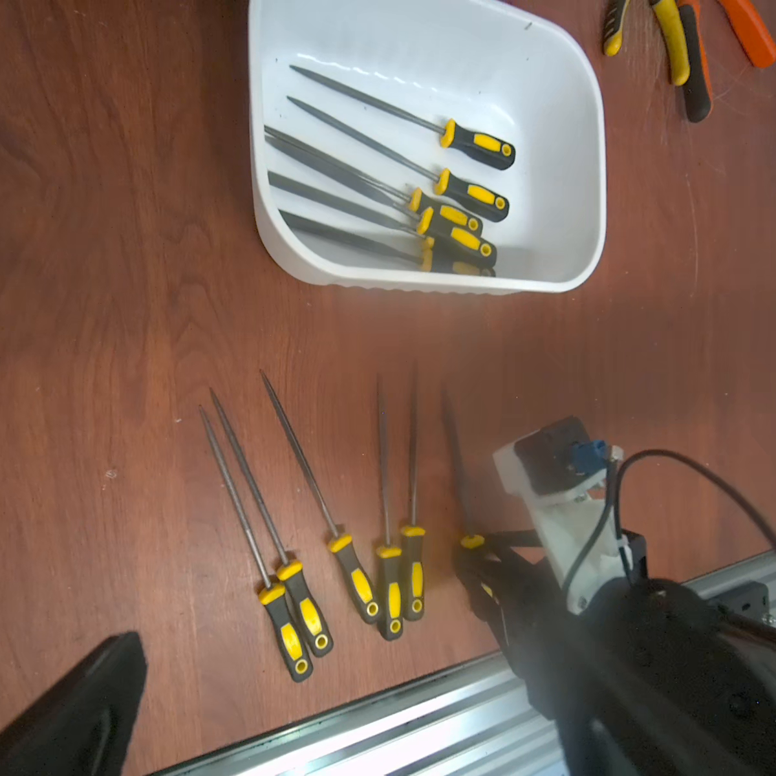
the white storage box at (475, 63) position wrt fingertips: right 4 inches, then up 6 inches, then forward 13 inches
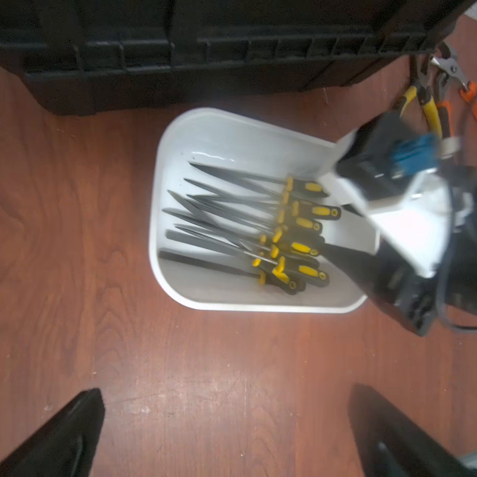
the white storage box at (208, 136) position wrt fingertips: left 1 inch, then up 2 inches, then forward 9 inches
